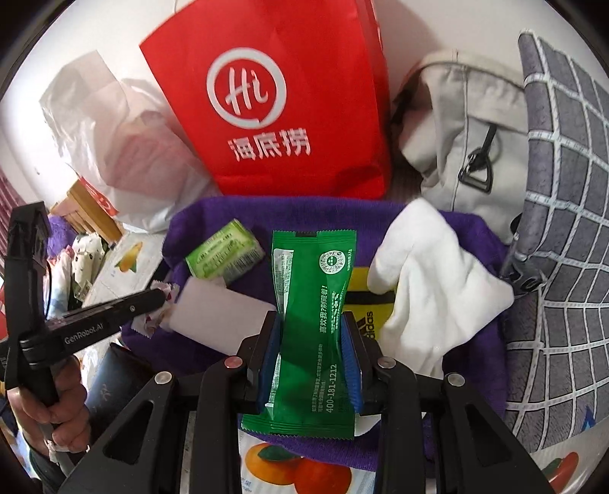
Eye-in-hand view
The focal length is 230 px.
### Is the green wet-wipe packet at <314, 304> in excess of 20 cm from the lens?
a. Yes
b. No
b

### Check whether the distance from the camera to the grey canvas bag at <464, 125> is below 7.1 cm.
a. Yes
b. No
b

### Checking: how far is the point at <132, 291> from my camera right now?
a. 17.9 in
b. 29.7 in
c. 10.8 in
c

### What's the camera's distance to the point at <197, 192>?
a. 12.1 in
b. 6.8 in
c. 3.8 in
a

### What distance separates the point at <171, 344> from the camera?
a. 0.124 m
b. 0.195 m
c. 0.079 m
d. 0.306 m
b

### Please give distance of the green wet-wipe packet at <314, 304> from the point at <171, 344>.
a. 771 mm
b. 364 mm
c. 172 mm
c

